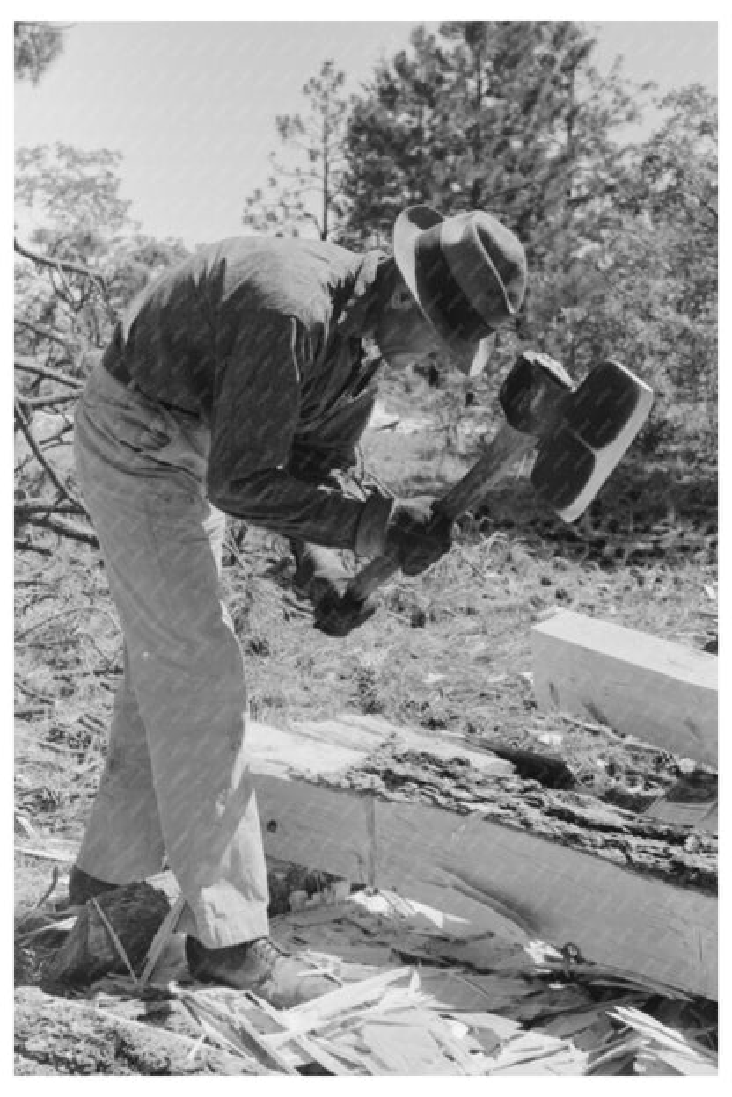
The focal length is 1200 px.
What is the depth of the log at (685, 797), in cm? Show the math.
Edges: (643, 812), (718, 812)
Actual span ≈ 22.2 cm
Span in pixels = 718 − 643 = 75 px
Depth = focal length × actual span / span in pixels = 1200 × 22.2 / 75 = 355.2 cm
